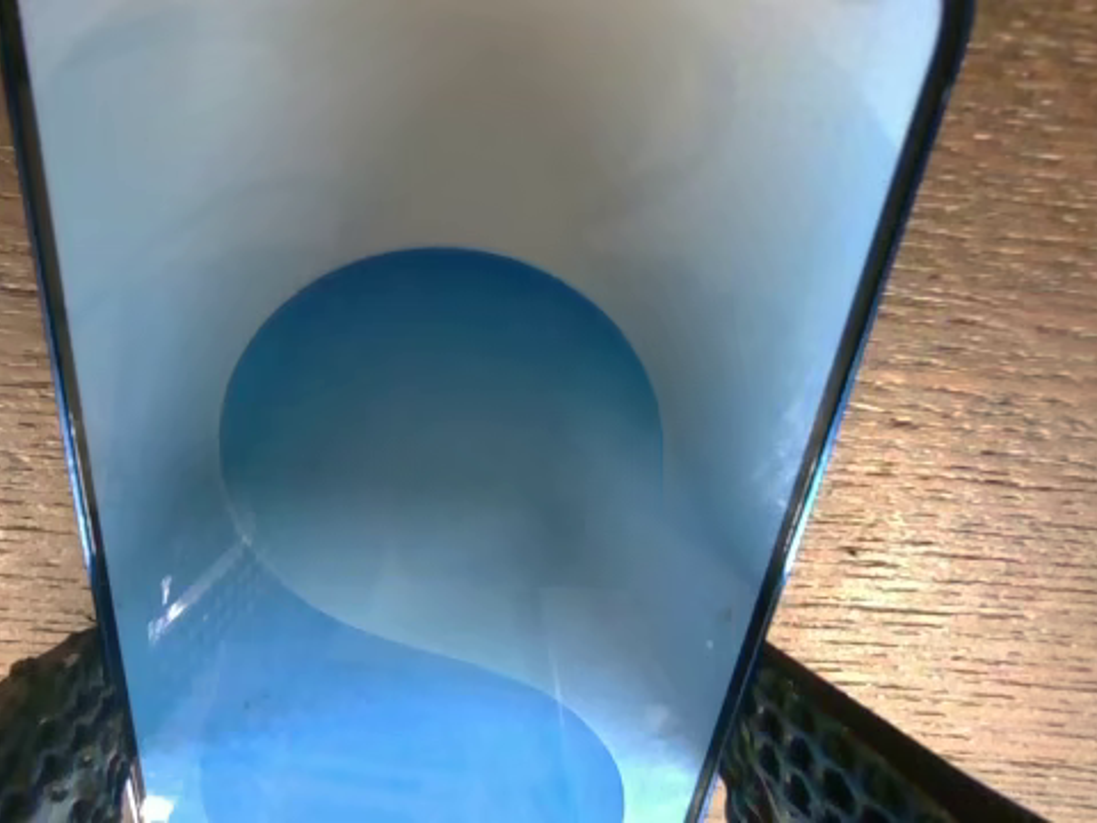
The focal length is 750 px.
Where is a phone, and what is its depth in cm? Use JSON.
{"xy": [467, 241], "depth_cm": 6.9}
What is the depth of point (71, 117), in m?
0.063
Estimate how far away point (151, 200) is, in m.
0.066
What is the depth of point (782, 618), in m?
0.094
